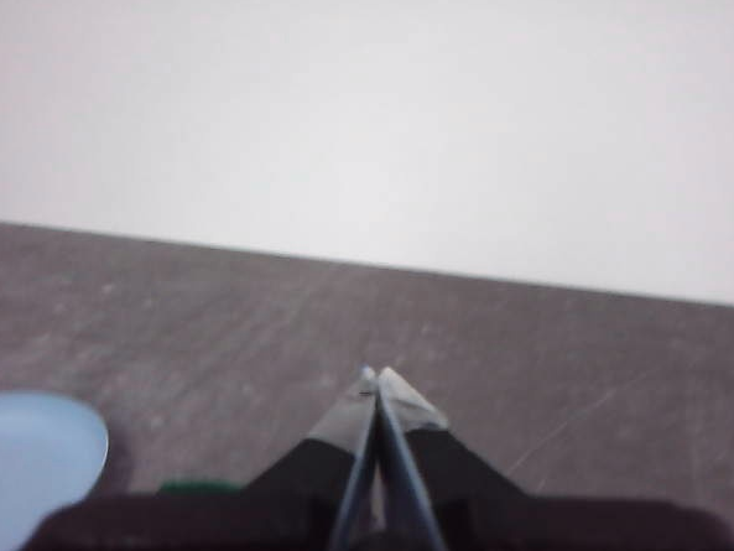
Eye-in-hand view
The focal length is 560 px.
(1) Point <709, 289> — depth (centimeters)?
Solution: about 77.2 centimeters
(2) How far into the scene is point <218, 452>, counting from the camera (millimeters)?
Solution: about 460 millimeters
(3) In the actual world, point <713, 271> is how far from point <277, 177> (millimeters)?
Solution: about 635 millimeters
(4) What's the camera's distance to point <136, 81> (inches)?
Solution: about 33.0 inches
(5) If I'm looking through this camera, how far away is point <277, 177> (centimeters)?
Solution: about 85.0 centimeters
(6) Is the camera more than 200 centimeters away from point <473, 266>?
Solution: no
